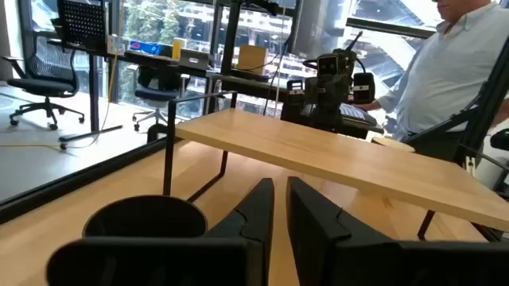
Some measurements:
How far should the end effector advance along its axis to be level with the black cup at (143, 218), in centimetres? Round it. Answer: That'd be 8 cm.
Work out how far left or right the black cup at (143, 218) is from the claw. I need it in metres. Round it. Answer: From here, 0.10 m left.
